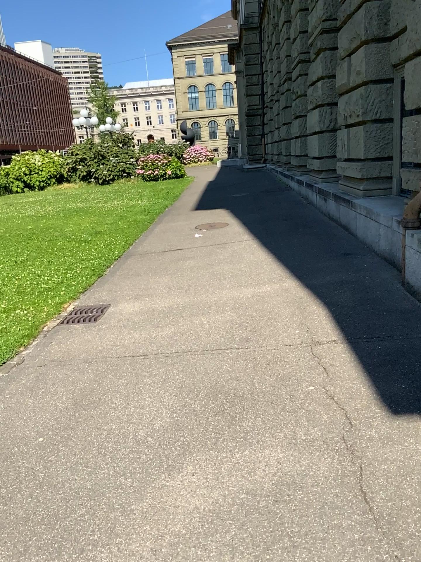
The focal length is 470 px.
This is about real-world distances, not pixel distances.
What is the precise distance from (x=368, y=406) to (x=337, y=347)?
0.80 m

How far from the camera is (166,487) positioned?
2117 mm

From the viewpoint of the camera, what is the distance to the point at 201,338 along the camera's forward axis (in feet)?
12.5

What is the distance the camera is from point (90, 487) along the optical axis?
7.11 ft

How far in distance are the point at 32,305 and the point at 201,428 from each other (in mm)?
2996

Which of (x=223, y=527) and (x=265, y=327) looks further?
(x=265, y=327)

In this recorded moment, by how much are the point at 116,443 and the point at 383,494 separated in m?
1.34

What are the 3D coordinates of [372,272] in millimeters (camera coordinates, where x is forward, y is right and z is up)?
(4875, 1707, 27)

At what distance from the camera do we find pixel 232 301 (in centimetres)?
458

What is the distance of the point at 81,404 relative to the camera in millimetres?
2926

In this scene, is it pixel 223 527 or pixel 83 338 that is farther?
pixel 83 338

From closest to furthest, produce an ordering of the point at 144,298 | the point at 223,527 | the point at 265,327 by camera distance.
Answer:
1. the point at 223,527
2. the point at 265,327
3. the point at 144,298

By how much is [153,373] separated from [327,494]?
158 cm

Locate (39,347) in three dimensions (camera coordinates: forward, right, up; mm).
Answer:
(3932, -1435, -607)

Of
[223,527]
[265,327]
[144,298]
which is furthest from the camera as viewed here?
[144,298]

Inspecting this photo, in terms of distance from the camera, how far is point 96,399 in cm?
296

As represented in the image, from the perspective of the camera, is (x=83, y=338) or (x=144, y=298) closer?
(x=83, y=338)

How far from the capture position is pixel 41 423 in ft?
9.01

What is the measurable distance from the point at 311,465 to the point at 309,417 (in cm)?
39

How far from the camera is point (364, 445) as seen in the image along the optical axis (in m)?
2.25

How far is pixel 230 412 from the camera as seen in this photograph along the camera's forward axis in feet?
8.77

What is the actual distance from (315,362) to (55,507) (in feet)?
5.98

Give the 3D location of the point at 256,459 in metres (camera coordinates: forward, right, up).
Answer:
(2.25, 0.23, -0.89)
